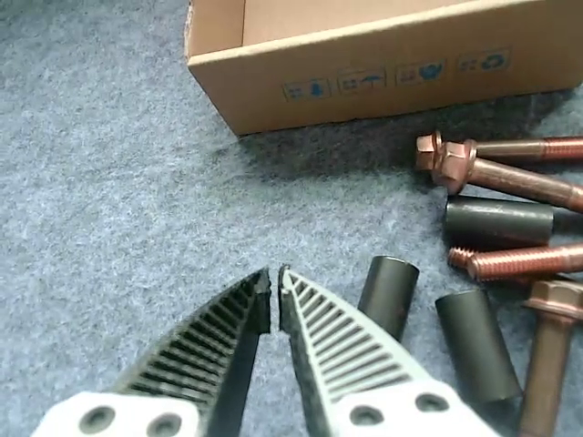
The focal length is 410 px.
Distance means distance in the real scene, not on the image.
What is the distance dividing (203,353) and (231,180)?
11.3cm

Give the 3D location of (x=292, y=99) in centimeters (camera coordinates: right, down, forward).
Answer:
(0.1, -5.0, 17.3)

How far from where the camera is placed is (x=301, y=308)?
11.0 centimetres

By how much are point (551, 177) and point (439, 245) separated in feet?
0.146

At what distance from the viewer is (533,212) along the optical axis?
140mm

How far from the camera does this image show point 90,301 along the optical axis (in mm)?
189

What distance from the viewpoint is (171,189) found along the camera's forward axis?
201mm

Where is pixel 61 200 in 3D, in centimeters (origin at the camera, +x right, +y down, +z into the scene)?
(-12.0, -0.9, 21.6)

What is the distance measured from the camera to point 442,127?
0.581 feet

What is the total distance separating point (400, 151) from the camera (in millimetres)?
178

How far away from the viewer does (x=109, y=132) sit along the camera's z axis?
22.5 cm

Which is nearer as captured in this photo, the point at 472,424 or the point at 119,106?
the point at 472,424

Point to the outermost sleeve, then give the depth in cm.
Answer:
(389, 292), 14.2 cm

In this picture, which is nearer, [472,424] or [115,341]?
[472,424]

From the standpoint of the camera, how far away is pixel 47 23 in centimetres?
27.7

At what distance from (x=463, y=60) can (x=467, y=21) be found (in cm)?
1.8

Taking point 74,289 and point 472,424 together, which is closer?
point 472,424

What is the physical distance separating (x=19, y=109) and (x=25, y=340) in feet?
0.471

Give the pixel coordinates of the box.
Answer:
[364,63]
